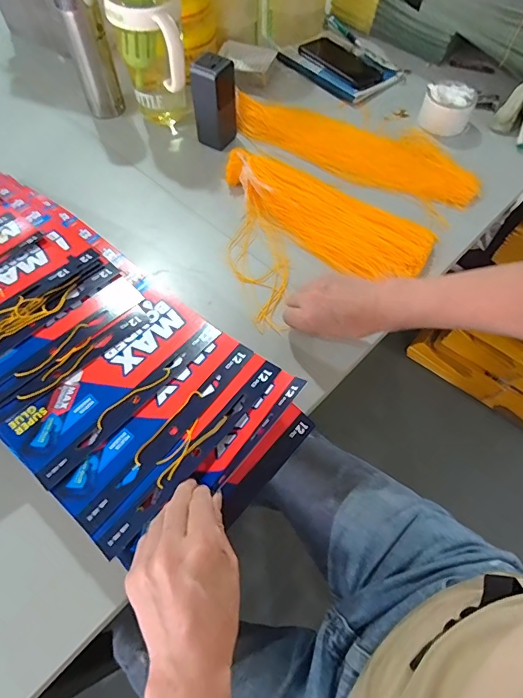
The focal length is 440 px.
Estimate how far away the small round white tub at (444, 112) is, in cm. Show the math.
Edges: (456, 81), (438, 137)
Physical span ≈ 9.6 cm
Apparent span = √((456 − 438)² + (137 − 81)²) = 59 px
Depth = focal length × physical span / apparent span = 440 × 9.6 / 59 = 71.6 cm
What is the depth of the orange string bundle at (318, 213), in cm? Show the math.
Edges: (226, 177), (424, 267)
Physical span ≈ 31.8 cm
Apparent span = √((424 − 226)² + (267 − 177)²) = 217 px
Depth = focal length × physical span / apparent span = 440 × 31.8 / 217 = 64.5 cm
